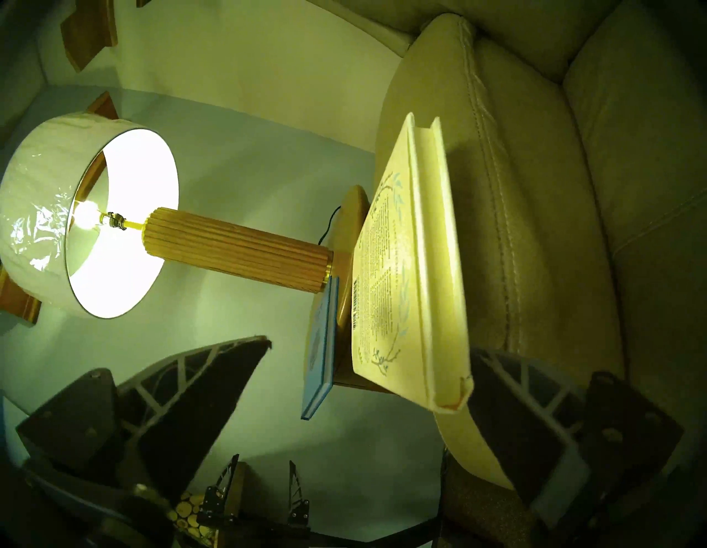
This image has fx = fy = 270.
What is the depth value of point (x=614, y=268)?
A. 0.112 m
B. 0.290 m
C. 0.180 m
C
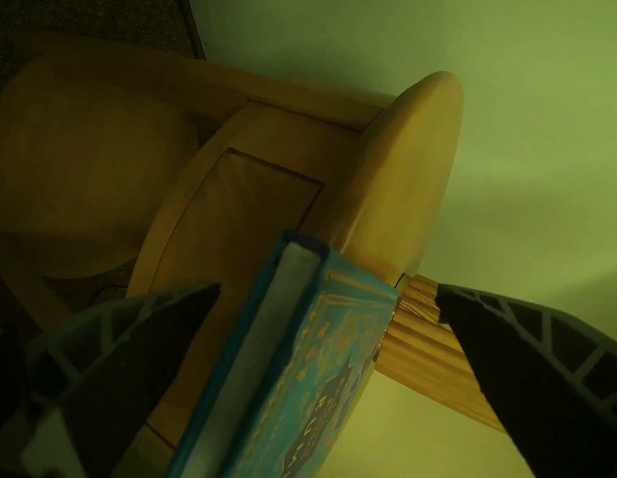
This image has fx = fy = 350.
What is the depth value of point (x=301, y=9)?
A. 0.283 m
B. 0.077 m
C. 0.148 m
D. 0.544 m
D
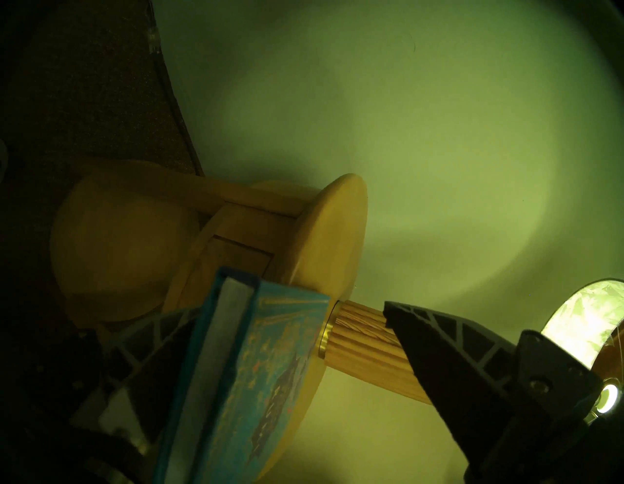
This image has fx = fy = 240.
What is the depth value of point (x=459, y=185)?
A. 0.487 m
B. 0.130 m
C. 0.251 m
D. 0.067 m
A
